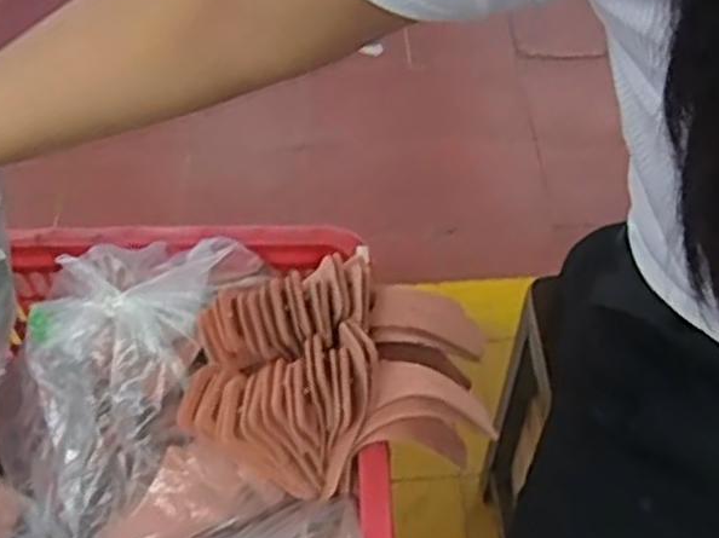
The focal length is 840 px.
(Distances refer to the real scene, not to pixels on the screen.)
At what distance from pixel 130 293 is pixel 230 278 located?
83mm

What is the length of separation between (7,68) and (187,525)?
0.297 meters

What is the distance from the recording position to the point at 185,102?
1.391 ft

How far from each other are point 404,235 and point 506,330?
0.773ft

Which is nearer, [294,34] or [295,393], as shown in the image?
[294,34]

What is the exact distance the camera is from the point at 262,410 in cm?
51.9

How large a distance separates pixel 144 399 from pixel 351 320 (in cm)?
14.0

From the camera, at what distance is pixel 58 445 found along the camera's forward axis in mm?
555

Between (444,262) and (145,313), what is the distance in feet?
2.655

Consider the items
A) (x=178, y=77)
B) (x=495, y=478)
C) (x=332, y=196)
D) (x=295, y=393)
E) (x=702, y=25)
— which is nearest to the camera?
(x=702, y=25)

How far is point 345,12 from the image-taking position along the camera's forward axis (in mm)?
352

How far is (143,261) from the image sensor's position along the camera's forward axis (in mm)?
614

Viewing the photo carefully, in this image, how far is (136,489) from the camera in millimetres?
538

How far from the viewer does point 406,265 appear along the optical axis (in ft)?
4.252

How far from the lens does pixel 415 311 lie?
1.221 metres

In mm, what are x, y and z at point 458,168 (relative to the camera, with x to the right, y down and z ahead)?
(167, -170, 1410)

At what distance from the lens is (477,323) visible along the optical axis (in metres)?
1.211

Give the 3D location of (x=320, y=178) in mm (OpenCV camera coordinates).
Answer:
(-61, -142, 1319)

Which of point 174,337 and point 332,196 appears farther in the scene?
point 332,196

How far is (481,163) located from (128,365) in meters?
0.972

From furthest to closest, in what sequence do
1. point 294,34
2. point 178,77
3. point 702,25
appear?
point 178,77 > point 294,34 > point 702,25

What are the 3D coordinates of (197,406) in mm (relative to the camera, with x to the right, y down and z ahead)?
(-102, 87, 537)

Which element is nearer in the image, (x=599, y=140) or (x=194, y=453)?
(x=194, y=453)
